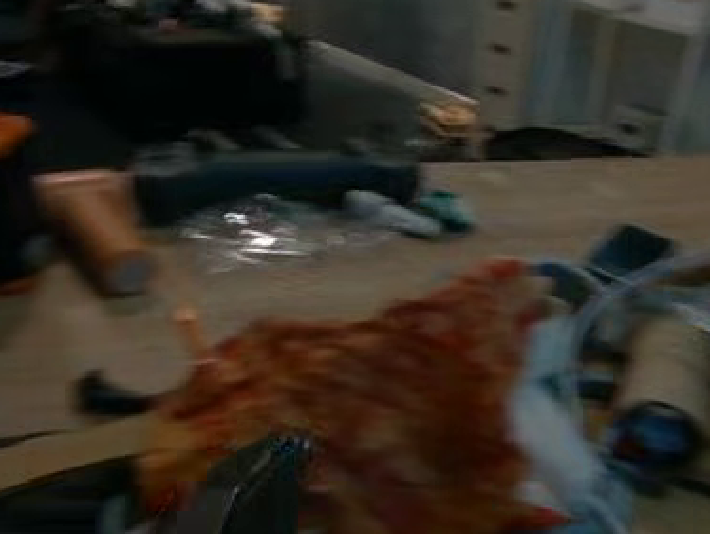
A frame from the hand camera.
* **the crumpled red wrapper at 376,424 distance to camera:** 0.270 m
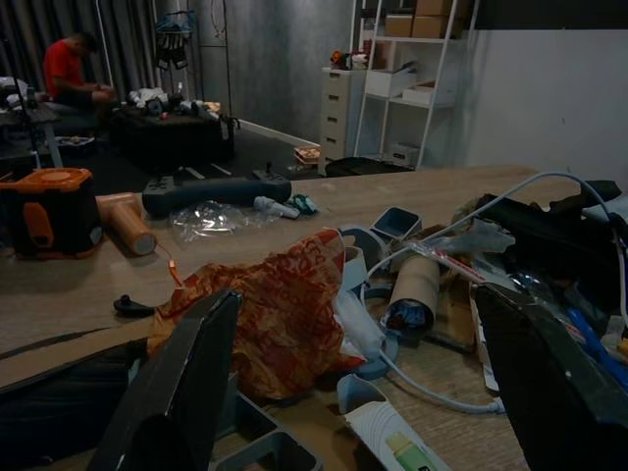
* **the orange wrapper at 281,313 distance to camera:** 0.282 m
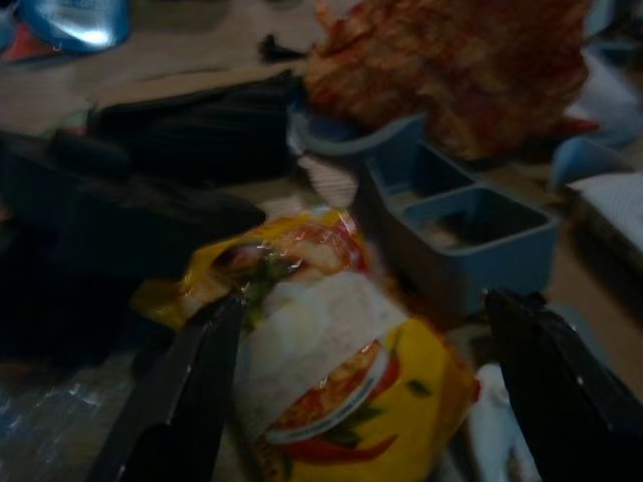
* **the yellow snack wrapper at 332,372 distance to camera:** 0.114 m
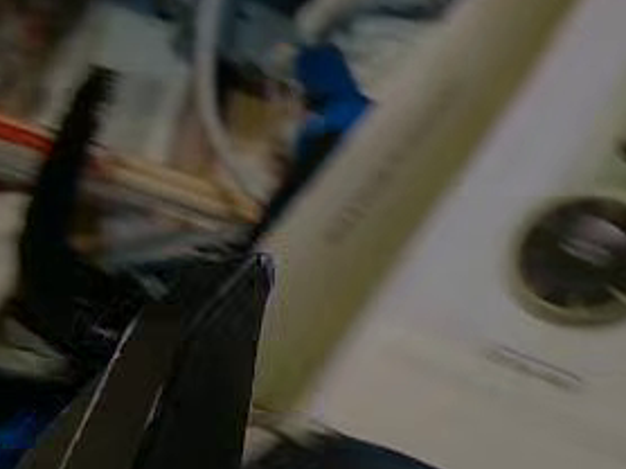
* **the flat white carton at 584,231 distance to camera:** 0.148 m
